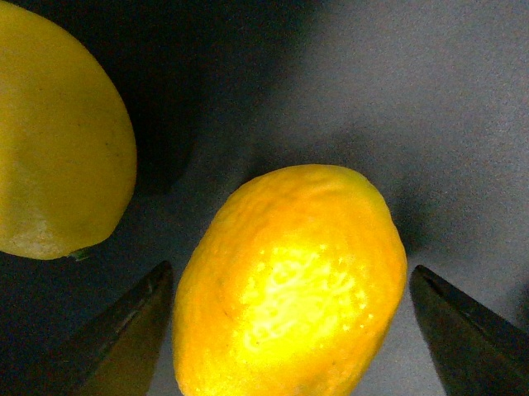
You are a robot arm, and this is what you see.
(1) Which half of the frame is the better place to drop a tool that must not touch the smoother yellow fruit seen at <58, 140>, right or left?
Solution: right
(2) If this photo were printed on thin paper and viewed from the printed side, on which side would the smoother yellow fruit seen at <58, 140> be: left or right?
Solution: left
